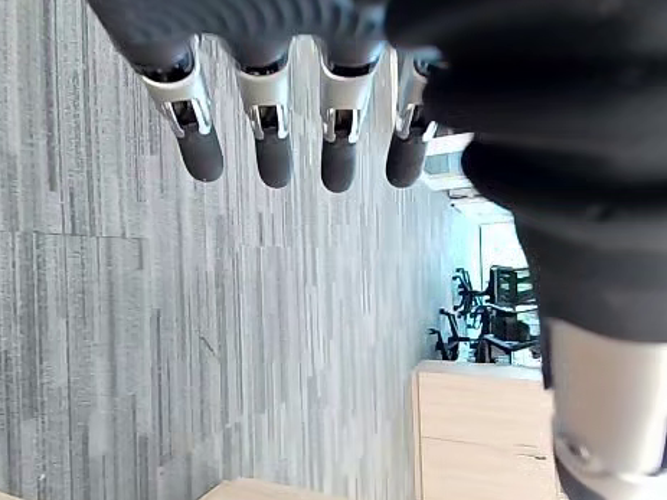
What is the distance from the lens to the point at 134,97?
0.892 m

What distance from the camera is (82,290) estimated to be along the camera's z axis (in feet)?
2.506

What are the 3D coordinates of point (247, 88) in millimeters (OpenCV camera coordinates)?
(-27, -50, 136)

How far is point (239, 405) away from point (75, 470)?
48.9 cm

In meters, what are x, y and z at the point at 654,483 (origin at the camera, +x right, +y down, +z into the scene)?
(0.075, 0.054, 0.103)

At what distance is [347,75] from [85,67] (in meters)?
0.856

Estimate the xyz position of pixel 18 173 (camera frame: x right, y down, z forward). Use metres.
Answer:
(-0.486, -0.118, 0.671)

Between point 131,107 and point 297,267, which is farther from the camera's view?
point 297,267

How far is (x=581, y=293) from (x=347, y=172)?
0.124 m

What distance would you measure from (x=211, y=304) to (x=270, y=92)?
101.1 cm

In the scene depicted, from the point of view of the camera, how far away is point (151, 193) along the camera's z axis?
0.924m

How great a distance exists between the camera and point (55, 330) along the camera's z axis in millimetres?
714

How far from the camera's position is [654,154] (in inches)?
1.88

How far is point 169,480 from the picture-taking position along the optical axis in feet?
3.052

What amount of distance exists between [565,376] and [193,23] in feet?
0.332

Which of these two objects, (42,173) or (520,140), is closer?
(520,140)

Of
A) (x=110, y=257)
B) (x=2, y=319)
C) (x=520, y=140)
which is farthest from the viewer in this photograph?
(x=110, y=257)

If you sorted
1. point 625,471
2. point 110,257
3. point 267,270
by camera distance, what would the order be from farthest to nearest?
point 267,270
point 110,257
point 625,471

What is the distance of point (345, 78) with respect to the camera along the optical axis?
4.84 inches

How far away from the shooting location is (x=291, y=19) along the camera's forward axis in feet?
0.249

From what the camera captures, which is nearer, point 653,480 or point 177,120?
point 653,480

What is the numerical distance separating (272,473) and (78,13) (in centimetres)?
125.0

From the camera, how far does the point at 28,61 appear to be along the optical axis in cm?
69.6
